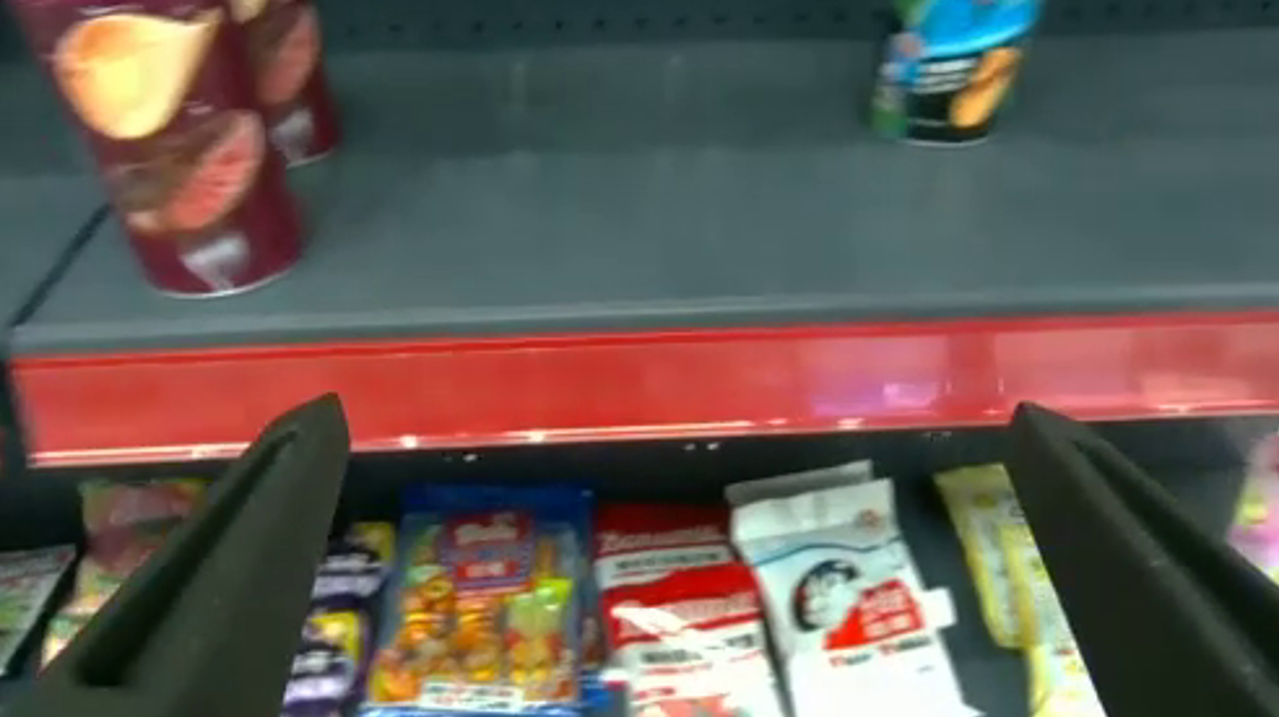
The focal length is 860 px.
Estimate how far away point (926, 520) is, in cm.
77.6
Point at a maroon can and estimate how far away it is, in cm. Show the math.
Pixel: (141, 45)
Opposite edges: (94, 153), (252, 74)
Apparent size = √((252 − 94)² + (153 − 74)²) = 177 px
Actual size ≈ 5.9 cm
Depth = focal length × actual size ÷ apparent size = 860 × 5.9 ÷ 177 = 28.7 cm
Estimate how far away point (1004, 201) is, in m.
0.371
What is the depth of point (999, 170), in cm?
39.2
